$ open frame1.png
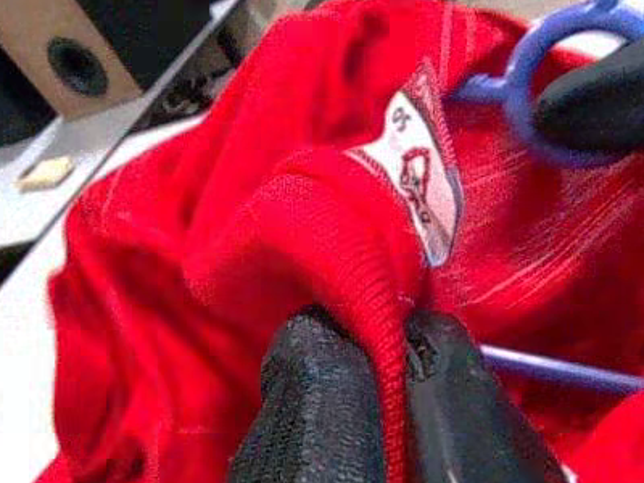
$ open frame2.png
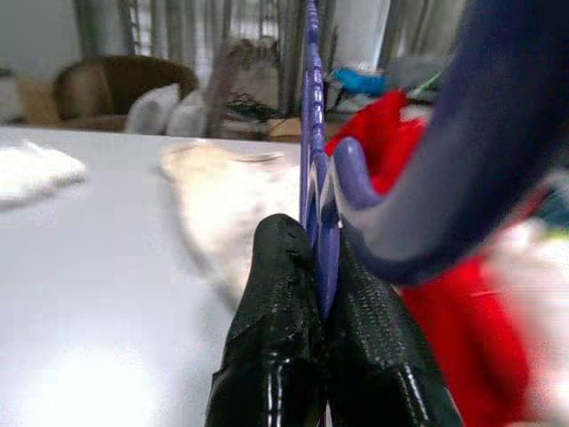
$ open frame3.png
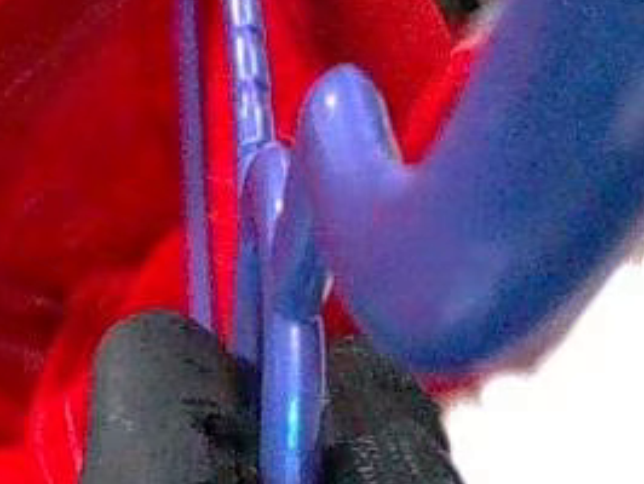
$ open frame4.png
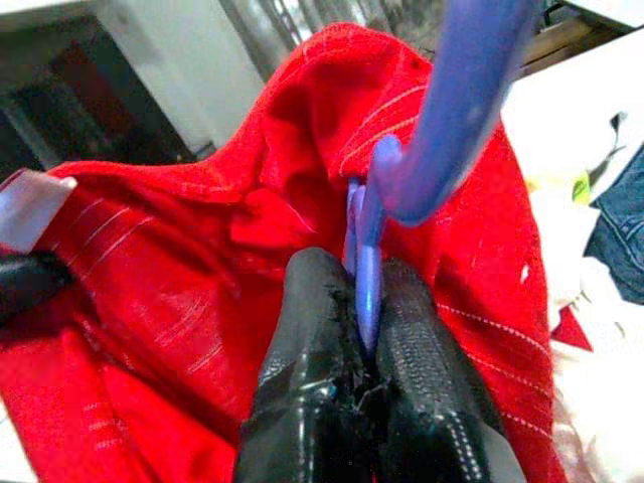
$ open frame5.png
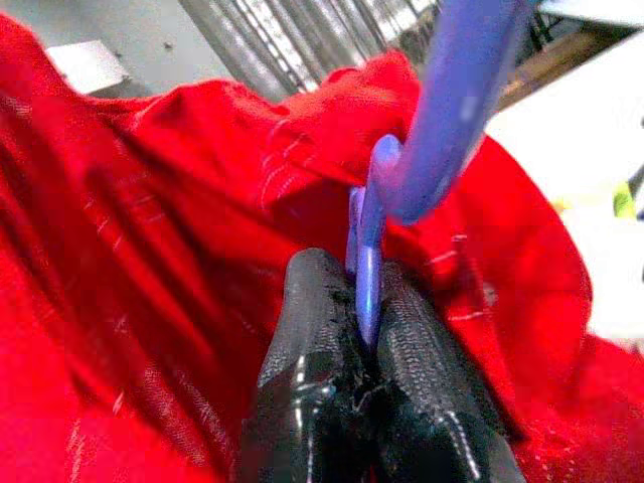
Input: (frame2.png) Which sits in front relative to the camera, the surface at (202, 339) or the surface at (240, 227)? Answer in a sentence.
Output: Between the surface at (202, 339) and the surface at (240, 227), the lens is nearest to the surface at (202, 339).
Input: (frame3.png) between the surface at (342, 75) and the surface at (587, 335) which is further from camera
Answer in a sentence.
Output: Checking the surface at (342, 75) against the surface at (587, 335), the farther from the camera turns out to be the surface at (587, 335).
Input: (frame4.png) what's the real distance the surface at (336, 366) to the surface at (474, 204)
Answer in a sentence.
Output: Measured point to point, the surface at (336, 366) and the surface at (474, 204) are 0.064 m apart.
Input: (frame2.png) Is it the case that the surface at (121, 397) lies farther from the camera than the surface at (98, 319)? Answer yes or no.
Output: no
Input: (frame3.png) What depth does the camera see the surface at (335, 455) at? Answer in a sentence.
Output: Measured from the camera, the surface at (335, 455) is 0.071 m away.
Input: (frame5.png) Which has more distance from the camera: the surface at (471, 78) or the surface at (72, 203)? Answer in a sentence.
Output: Checking the surface at (72, 203) against the surface at (471, 78), the farther from the camera turns out to be the surface at (72, 203).
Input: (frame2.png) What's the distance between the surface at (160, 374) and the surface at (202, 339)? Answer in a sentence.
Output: Measured point to point, the surface at (160, 374) and the surface at (202, 339) are 0.041 m apart.
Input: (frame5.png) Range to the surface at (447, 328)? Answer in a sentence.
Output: The depth of the surface at (447, 328) is 0.066 m.
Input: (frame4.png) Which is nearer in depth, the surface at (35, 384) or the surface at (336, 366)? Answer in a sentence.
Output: Of the two, the surface at (35, 384) and the surface at (336, 366), the one nearest the camera is the surface at (336, 366).
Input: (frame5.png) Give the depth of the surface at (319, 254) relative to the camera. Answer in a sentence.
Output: Along the camera's viewing axis, the surface at (319, 254) is 0.082 m out.
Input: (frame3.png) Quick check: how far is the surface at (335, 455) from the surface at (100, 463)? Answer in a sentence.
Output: In the real scene, the surface at (335, 455) and the surface at (100, 463) are separated by 0.017 m, point to point.
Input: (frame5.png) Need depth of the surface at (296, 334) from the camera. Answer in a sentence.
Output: The surface at (296, 334) sits 0.062 m from the camera.
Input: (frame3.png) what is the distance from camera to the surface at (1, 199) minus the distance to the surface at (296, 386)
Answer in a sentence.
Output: The surface at (1, 199) is farther from the camera than the surface at (296, 386) by 0.132 m.
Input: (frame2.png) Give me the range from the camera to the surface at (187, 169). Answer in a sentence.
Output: Relative to the camera, the surface at (187, 169) sits at a depth of 0.516 m.
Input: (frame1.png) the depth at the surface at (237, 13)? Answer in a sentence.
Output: The surface at (237, 13) sits 1.227 m from the camera.
